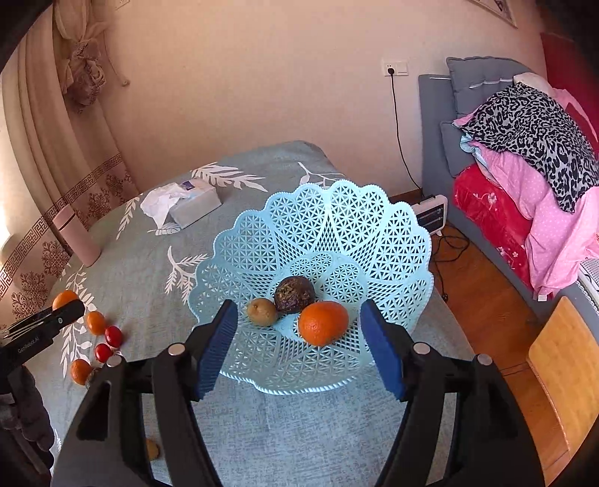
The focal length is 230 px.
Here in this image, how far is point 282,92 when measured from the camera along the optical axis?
94.7cm

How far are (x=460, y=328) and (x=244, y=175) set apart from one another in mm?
483

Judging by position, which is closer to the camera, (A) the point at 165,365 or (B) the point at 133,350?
(A) the point at 165,365

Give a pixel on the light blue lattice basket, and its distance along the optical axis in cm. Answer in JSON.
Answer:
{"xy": [337, 225], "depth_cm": 25.4}

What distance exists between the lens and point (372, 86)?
985 millimetres

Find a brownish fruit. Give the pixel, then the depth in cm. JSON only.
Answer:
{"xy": [262, 312], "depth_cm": 20.1}

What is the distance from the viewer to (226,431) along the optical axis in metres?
0.14

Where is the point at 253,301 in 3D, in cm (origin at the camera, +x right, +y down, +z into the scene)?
(-4.0, 5.2, 20.8)

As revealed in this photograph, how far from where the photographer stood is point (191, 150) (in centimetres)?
101.9

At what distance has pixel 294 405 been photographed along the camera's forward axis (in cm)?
15.1

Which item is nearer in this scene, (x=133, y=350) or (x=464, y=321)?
(x=133, y=350)

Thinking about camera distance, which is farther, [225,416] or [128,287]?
[128,287]

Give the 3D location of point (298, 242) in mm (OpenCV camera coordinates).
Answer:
(2, -4, 270)

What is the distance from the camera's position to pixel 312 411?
0.467ft

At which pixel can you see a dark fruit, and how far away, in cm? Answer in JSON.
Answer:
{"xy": [294, 295], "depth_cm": 20.0}

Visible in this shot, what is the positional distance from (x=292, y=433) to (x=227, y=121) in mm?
1179

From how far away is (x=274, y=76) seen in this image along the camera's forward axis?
0.89 meters

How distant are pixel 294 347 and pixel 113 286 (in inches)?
14.09

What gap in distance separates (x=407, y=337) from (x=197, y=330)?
86mm

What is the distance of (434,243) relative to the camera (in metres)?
1.16
